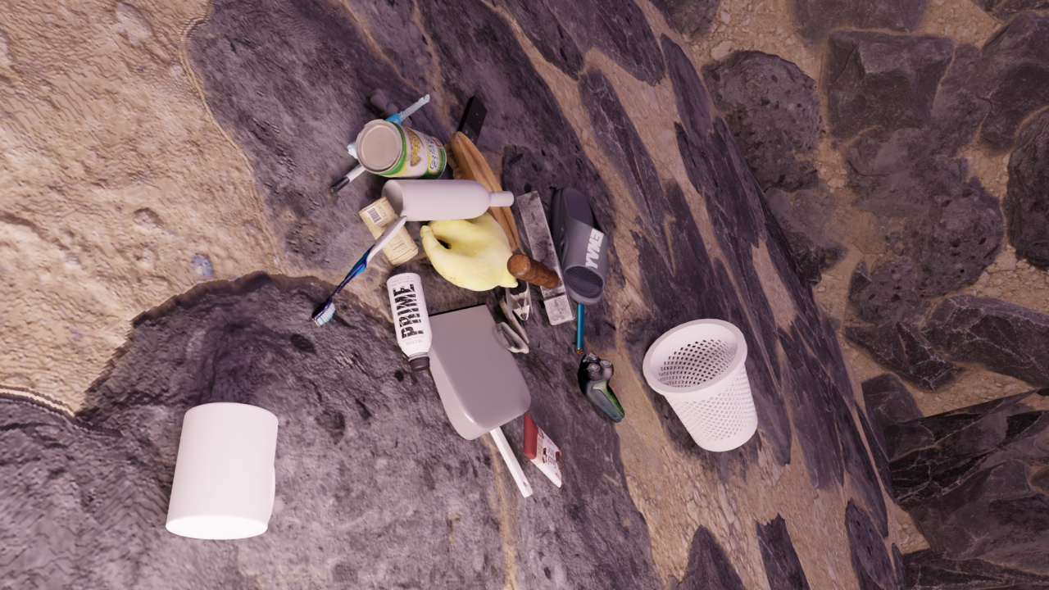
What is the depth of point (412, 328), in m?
0.871
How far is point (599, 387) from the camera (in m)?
1.185
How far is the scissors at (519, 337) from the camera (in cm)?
109.0
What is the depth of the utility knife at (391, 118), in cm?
99.2
